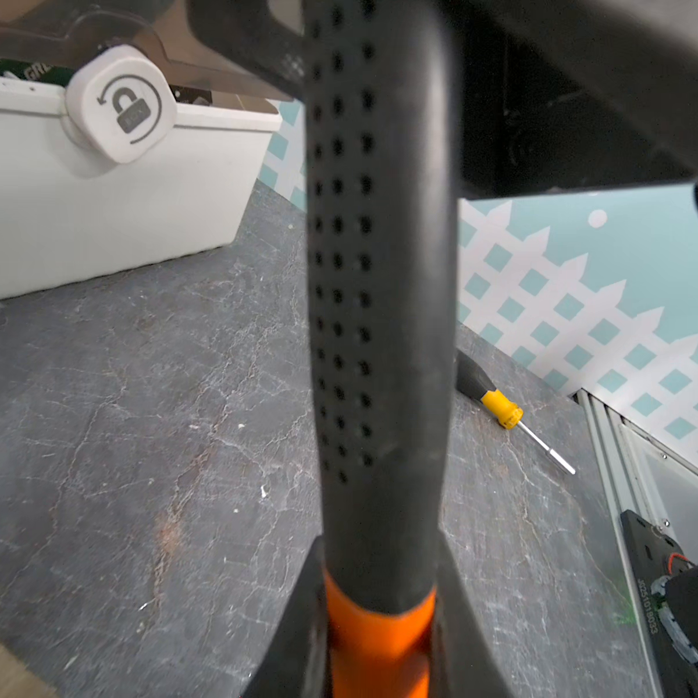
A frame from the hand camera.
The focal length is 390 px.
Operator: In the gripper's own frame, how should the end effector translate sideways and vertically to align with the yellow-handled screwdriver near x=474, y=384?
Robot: Go 4.1in to the right and 5.6in down.
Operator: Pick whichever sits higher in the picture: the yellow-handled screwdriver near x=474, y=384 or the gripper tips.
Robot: In the picture, the yellow-handled screwdriver near x=474, y=384 appears higher than the gripper tips.
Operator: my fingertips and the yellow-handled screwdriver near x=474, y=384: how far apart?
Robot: About 13.4in straight-line.
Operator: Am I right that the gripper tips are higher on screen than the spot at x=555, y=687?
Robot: Yes.
